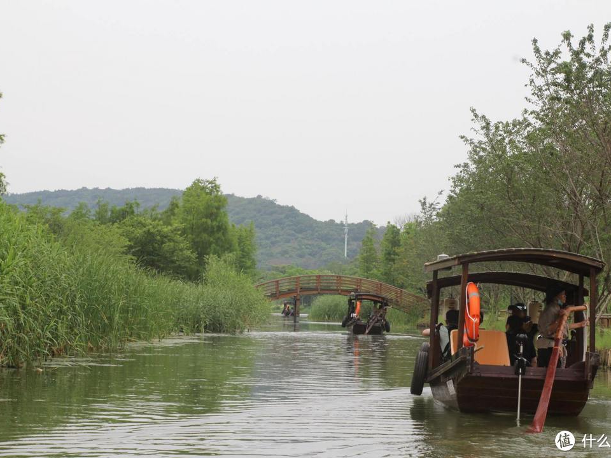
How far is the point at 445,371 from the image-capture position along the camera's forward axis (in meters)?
12.3

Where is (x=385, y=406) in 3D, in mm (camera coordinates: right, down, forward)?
(1252, 2778, 12926)

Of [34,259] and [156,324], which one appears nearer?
[34,259]

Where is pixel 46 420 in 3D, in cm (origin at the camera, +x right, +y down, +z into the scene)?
(-306, 227, 983)

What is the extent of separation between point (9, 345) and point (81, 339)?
11.1 feet

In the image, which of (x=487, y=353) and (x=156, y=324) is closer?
(x=487, y=353)

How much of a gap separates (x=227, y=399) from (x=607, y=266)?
16.1 meters

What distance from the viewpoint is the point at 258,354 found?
2334 cm

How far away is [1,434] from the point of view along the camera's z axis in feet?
28.8

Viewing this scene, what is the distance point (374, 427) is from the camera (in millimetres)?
10502

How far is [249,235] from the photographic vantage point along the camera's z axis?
260ft

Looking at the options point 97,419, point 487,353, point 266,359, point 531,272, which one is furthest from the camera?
point 531,272

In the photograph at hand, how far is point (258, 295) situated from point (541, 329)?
29789mm

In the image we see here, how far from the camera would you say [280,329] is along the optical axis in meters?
45.3

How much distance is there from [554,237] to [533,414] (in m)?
19.9

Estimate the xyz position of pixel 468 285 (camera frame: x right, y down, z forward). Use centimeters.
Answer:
(237, 82, 1199)

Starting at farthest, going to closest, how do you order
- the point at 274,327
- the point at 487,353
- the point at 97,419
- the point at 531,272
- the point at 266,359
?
the point at 274,327
the point at 531,272
the point at 266,359
the point at 487,353
the point at 97,419

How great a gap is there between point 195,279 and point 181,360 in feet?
128

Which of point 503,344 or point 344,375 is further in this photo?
point 344,375

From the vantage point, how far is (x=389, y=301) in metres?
56.9

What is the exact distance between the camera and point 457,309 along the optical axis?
15.1 meters

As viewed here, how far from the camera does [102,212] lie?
65.6 m

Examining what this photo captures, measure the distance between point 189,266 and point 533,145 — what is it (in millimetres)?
31629
